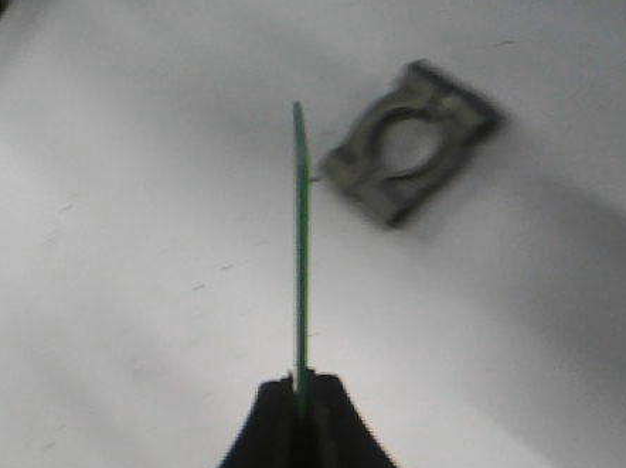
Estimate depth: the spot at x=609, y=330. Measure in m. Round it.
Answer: ~0.23 metres
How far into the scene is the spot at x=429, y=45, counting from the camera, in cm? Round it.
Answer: ~27 centimetres
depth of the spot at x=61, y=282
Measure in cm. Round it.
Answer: ~31 centimetres
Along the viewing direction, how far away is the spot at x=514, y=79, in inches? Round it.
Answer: ~10 inches
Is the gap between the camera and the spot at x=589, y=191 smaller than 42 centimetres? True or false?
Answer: true
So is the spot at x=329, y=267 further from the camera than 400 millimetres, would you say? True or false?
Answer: false
